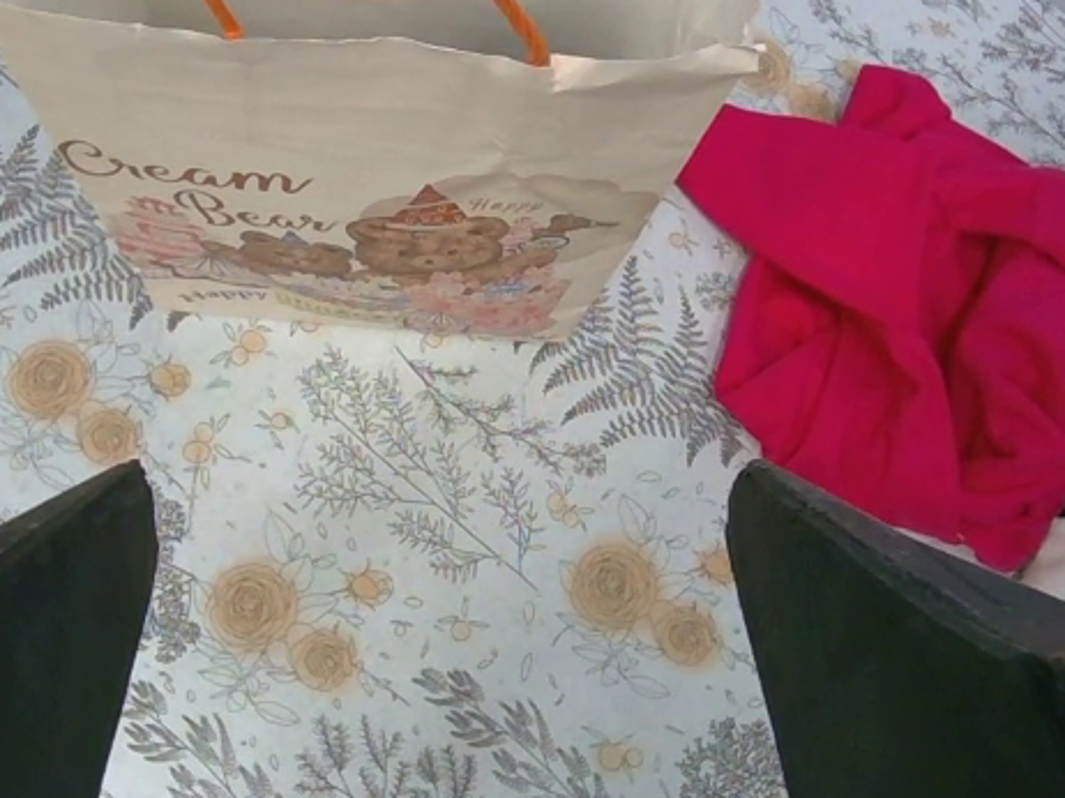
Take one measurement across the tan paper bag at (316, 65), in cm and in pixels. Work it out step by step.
True span ≈ 20.0 cm
Endpoints: (8, 65), (754, 65)
Span in pixels = 754 − 8 = 746 px
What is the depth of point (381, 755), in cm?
44.9
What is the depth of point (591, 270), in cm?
41.2
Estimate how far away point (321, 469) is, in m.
0.48
